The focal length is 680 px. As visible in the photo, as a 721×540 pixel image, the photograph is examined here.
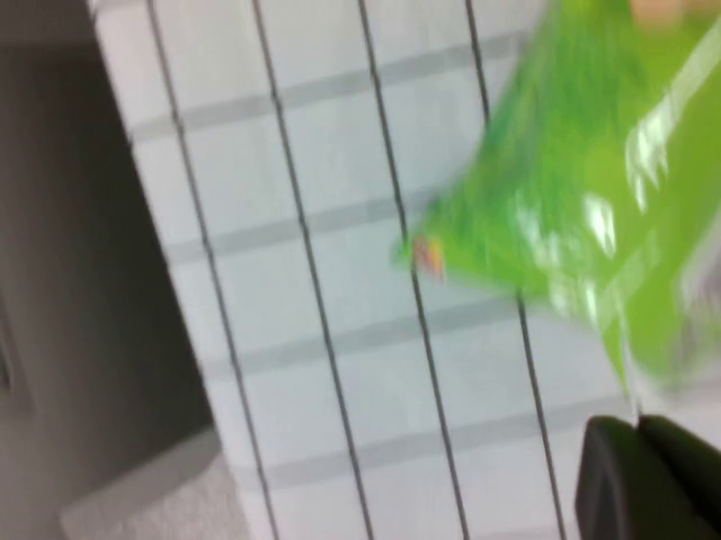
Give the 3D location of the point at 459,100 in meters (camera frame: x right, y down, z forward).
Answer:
(0.041, -0.074, 0.276)

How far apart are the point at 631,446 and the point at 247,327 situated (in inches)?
8.78

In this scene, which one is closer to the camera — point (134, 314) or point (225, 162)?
point (225, 162)

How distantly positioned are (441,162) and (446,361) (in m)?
0.09

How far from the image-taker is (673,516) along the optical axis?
0.08 m

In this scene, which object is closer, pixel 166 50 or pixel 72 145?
pixel 166 50

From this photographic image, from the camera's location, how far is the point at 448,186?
0.28m

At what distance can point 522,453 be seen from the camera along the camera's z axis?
0.32 meters

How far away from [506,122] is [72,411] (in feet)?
1.07

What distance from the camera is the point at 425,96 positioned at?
0.28m

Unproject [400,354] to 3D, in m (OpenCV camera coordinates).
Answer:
(0.019, 0.031, 0.305)

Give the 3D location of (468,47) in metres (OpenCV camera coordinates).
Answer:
(0.044, -0.095, 0.274)

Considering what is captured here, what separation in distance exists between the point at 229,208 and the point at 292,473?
12.8 cm

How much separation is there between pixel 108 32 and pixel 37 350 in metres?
0.22

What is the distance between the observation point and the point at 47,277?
427 mm

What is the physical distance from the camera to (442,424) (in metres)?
0.31

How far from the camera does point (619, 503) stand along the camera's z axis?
0.300 ft

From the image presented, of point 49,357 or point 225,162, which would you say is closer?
point 225,162

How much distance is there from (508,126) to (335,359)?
0.409 feet

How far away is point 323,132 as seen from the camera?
0.28 m

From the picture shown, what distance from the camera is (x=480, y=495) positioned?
0.32m
